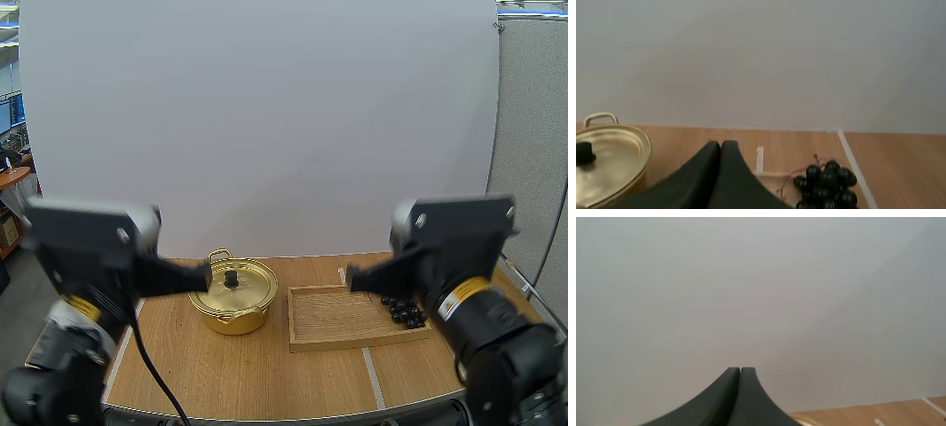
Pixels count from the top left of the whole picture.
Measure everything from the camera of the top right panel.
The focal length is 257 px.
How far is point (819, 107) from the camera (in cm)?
51.2
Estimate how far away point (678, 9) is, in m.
0.45
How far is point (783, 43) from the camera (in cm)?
46.0
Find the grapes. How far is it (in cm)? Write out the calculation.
Pixel: (827, 196)
Opposite edges: (799, 201), (855, 194)
Apparent span = √((855 − 799)² + (201 − 194)²) = 56 px
True span ≈ 7.2 cm
Distance = focal length × true span / apparent span = 257 × 7.2 / 56 = 33.0 cm
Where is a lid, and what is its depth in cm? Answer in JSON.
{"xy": [597, 169], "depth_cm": 32.8}
